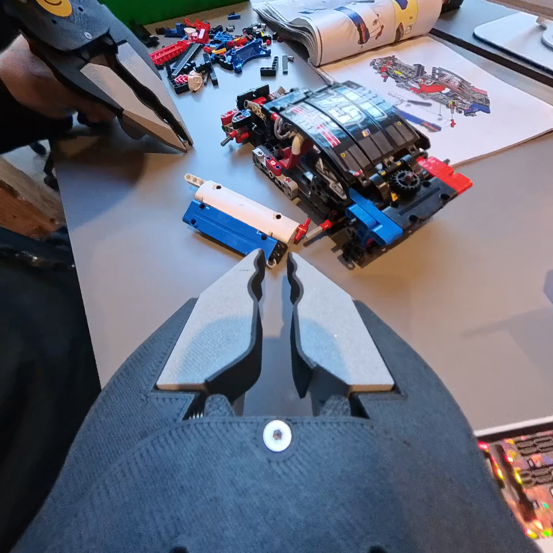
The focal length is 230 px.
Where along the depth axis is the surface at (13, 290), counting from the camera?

175 millimeters

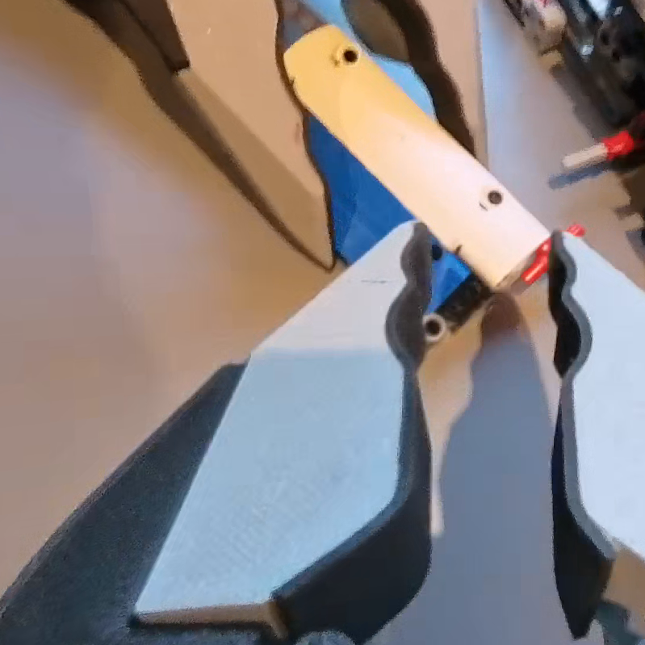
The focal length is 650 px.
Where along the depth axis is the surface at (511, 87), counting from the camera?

223 millimeters

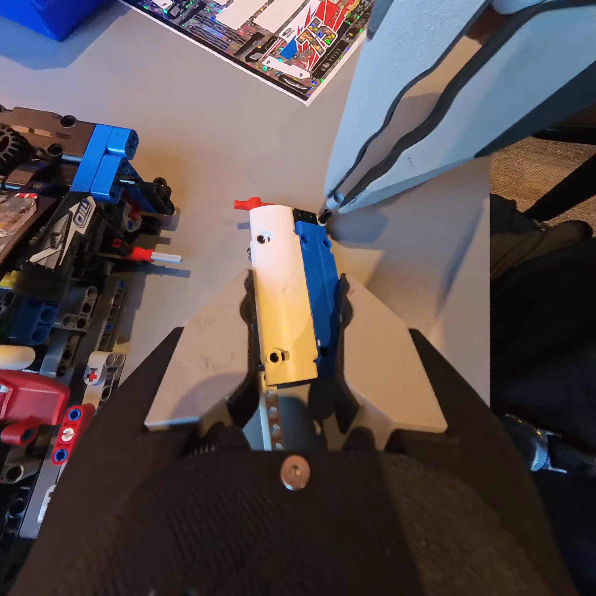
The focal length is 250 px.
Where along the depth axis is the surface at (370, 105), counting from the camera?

104 millimeters

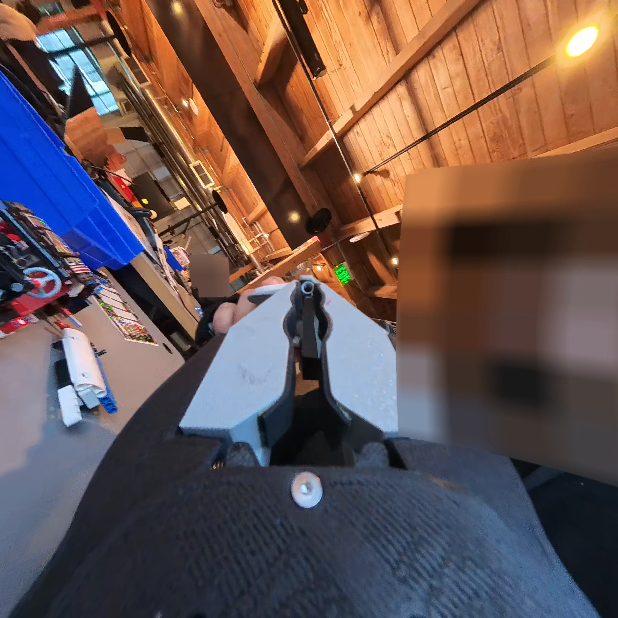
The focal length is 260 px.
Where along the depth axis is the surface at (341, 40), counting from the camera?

2704 millimeters

